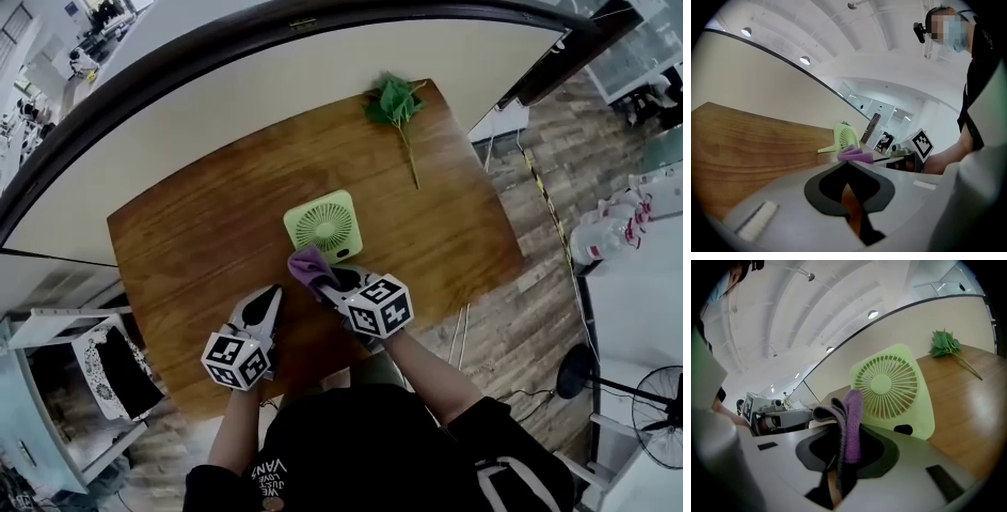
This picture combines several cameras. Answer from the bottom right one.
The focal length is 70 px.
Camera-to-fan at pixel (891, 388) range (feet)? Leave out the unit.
0.4
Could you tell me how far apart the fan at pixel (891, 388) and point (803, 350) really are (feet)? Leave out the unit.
17.1
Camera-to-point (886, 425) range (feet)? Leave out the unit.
0.3
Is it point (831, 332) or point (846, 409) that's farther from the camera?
point (831, 332)
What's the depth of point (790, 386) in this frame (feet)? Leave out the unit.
14.9
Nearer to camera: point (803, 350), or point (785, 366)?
point (785, 366)
